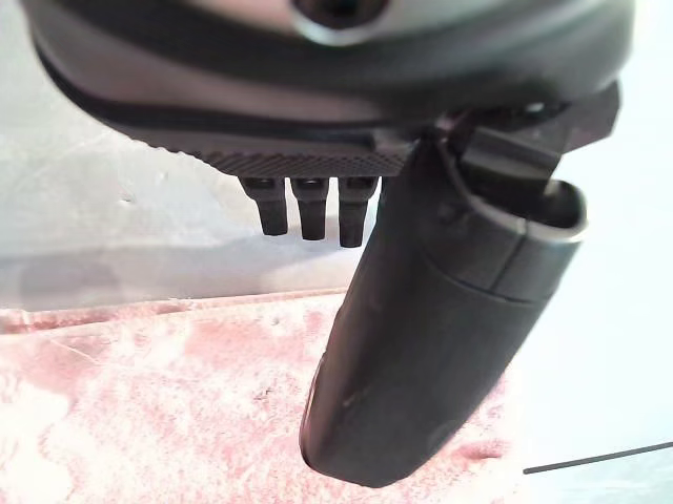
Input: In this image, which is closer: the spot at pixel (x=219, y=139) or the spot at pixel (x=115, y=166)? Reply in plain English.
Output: The spot at pixel (x=219, y=139), by the look of it.
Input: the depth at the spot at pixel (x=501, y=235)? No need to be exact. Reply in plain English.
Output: 48 mm or so.
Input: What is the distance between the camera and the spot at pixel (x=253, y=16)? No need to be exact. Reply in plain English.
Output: The depth is 45 mm.
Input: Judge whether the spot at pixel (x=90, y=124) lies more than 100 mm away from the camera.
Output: Yep.
